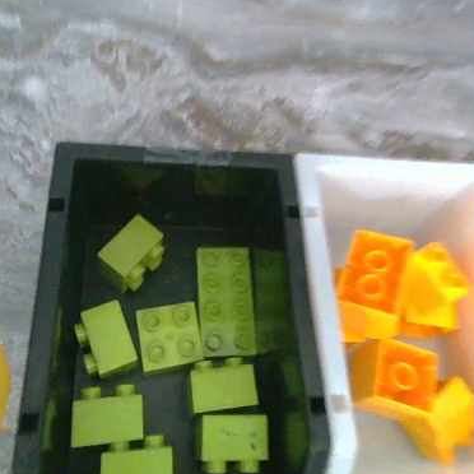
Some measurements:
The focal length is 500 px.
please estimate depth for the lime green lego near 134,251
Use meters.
0.269 m
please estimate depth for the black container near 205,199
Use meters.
0.283 m
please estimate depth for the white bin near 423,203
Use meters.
0.299 m
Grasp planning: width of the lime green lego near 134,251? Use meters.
0.038 m
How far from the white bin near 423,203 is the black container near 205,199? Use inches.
5.1 in
